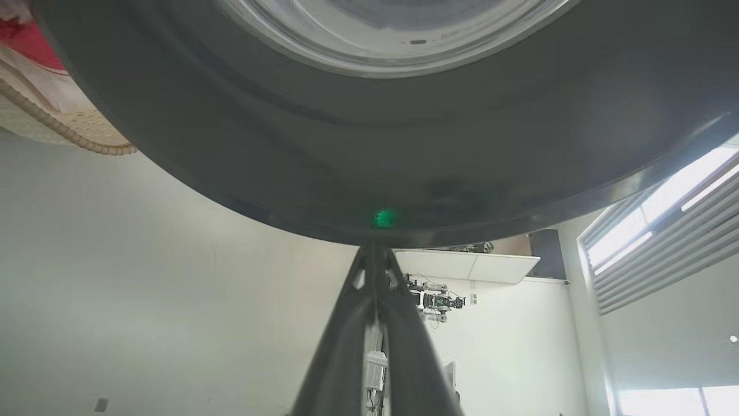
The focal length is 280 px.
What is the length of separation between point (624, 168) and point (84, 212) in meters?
0.56

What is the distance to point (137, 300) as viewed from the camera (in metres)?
0.44

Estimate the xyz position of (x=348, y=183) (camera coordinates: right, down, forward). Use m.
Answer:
(-0.012, -0.011, 0.156)

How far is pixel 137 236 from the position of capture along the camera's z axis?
444 mm

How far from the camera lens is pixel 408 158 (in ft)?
0.52

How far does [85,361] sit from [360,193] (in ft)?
1.62

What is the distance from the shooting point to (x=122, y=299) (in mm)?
417

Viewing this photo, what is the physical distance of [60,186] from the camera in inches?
13.76

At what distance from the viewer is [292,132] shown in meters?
0.16

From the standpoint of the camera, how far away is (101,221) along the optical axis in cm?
39.7

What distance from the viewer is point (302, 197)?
0.15 m

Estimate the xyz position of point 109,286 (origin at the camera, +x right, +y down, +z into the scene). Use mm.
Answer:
(-382, 120, 403)

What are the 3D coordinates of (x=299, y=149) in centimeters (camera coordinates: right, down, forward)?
(-4.1, -3.1, 16.3)

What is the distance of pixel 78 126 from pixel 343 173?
0.38m

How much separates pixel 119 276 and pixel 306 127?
449 mm

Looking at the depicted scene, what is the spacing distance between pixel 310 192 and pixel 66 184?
1.381 ft

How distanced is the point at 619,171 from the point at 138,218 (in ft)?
1.90

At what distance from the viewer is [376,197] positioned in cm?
15.4
